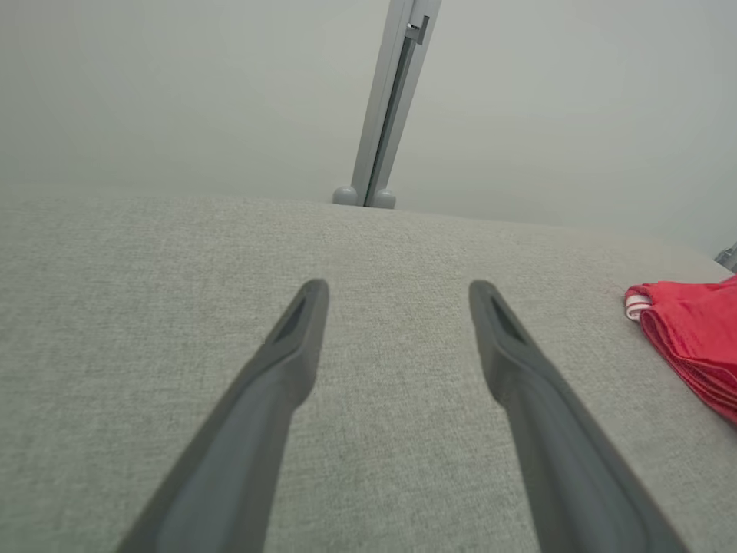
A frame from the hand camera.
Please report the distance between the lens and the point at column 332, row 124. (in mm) 548 millimetres
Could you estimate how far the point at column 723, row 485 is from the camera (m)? 0.174 metres
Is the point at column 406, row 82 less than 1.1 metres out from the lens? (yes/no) yes
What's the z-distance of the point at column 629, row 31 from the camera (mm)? 521 millimetres
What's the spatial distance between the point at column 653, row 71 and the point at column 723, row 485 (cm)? 67.3 centimetres
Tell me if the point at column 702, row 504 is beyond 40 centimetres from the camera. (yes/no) no
